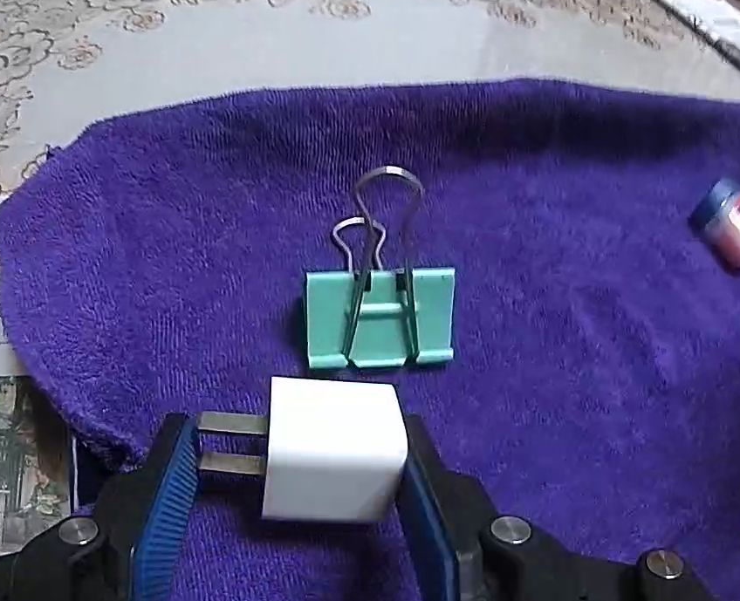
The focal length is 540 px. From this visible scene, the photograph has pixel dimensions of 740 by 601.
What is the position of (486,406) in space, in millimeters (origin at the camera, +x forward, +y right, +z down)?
(146, 33, 29)

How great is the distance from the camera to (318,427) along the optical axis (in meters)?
0.102

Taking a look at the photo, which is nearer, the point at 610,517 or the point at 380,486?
the point at 380,486

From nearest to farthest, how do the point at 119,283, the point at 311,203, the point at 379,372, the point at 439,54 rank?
the point at 119,283 < the point at 379,372 < the point at 311,203 < the point at 439,54

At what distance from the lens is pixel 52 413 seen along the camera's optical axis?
0.425ft

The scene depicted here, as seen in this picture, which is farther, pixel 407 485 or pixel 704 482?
pixel 704 482

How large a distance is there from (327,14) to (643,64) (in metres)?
0.204

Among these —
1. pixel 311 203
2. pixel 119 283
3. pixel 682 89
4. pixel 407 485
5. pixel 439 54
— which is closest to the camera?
pixel 407 485

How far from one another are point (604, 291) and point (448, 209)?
0.201ft

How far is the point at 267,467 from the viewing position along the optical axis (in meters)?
0.100

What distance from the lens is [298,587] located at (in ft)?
0.372

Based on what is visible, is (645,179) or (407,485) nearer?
(407,485)

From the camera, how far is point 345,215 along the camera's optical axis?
0.173 meters

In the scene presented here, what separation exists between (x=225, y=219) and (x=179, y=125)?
33 millimetres

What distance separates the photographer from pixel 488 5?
296 mm

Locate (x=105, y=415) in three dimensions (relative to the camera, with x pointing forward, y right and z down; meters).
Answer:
(0.095, -0.052, 0.023)

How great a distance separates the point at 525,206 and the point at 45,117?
20.4cm

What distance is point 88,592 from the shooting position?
0.199 feet

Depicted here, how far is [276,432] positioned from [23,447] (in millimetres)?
82

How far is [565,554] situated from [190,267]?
121mm

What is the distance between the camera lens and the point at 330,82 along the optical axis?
0.226m

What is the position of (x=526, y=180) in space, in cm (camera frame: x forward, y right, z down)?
(19.7, 6.1, -4.5)

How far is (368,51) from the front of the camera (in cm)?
24.4
